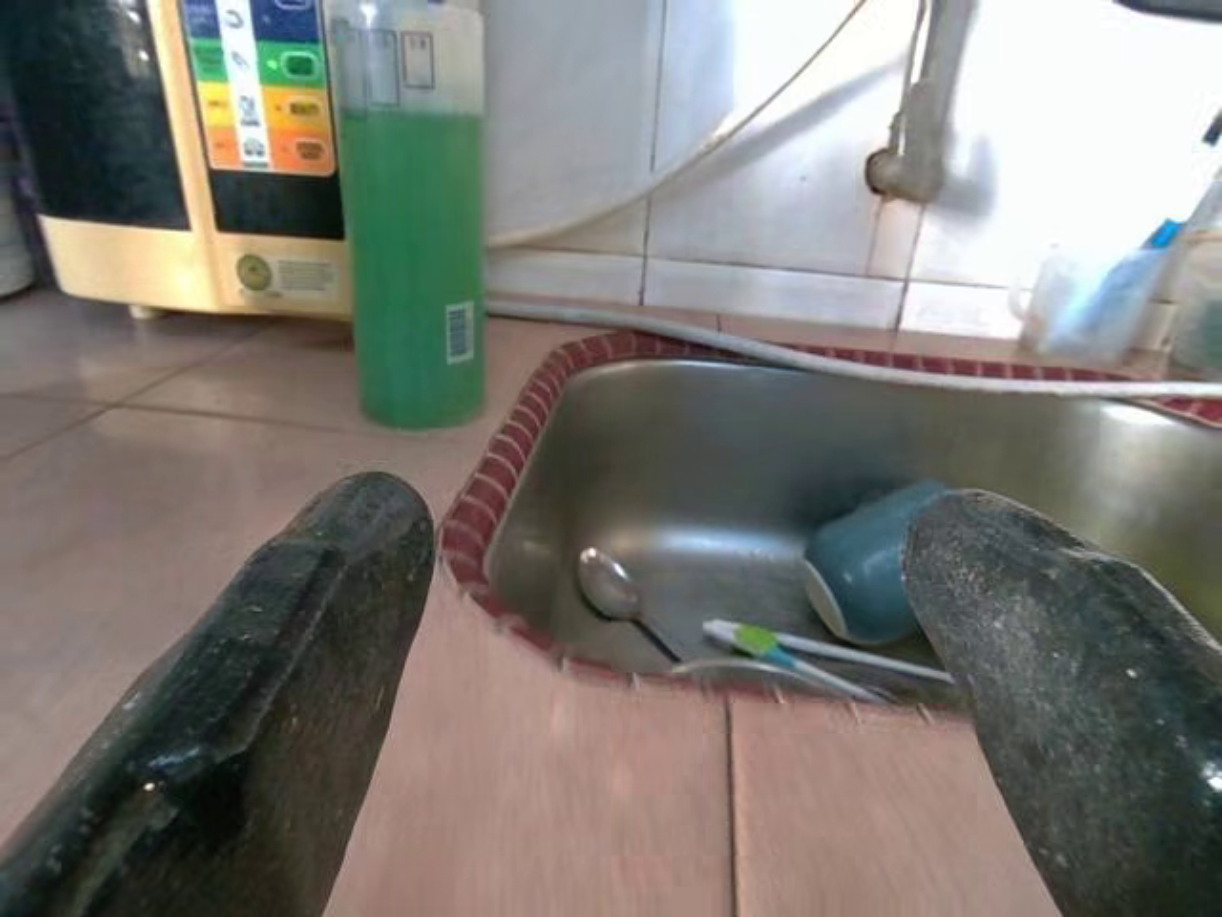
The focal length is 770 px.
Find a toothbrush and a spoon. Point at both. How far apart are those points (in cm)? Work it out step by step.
Toothbrush: at (804, 646), depth ≈ 46.9 cm
Spoon: at (615, 583), depth ≈ 50.2 cm
Gap in the image plane ≈ 12.0 cm
Depth gap = 50.2 − 46.9 = 3.3 cm
Total distance = √(gap in the image plane² + depth gap²) = √(12.0² + 3.3²) = 12.4 cm
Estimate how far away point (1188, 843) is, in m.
0.060
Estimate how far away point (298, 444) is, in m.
0.331
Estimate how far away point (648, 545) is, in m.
0.532
